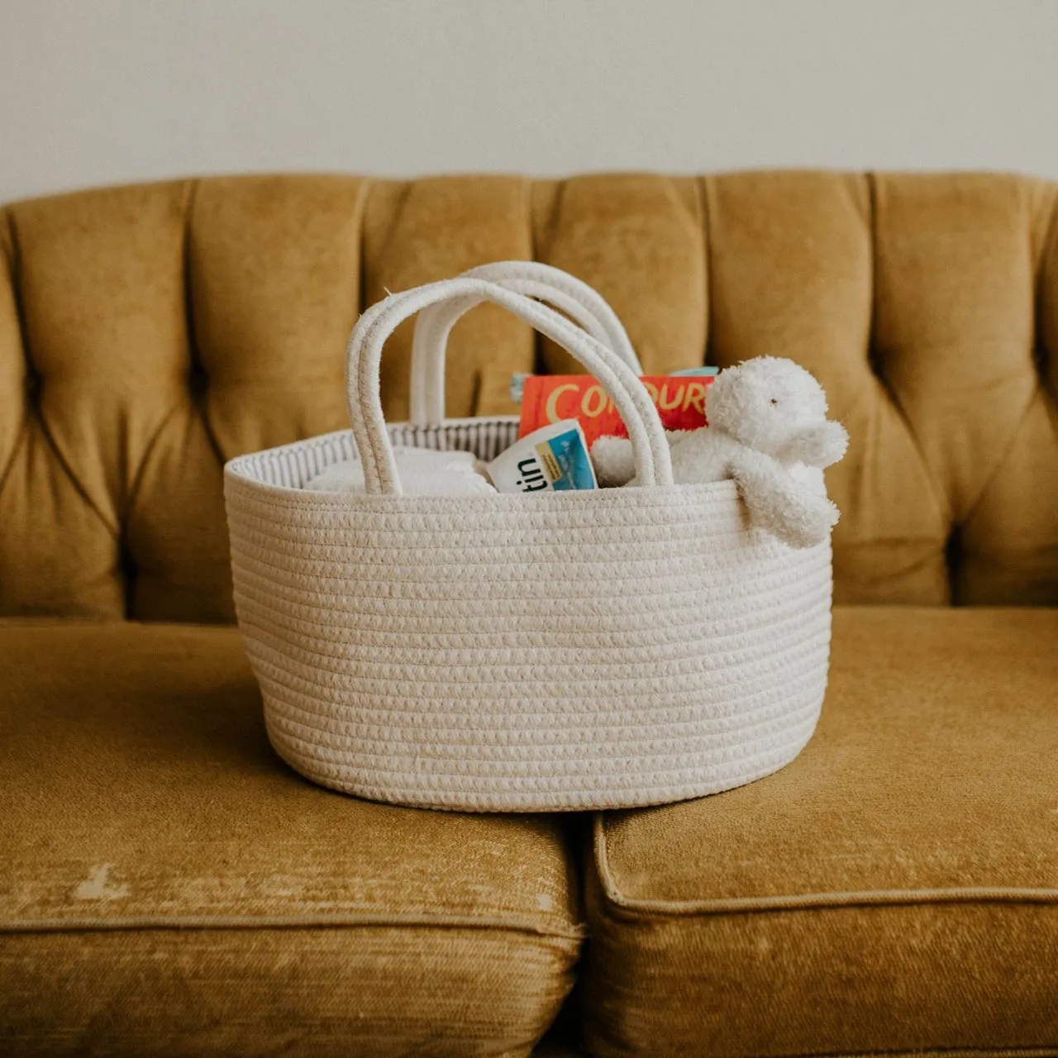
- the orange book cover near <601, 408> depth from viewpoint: 1.060 m
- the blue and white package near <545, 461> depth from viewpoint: 0.980 m
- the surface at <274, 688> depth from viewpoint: 0.945 m
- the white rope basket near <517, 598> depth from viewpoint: 0.876 m
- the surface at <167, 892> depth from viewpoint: 0.831 m
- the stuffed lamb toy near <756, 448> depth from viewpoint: 0.926 m
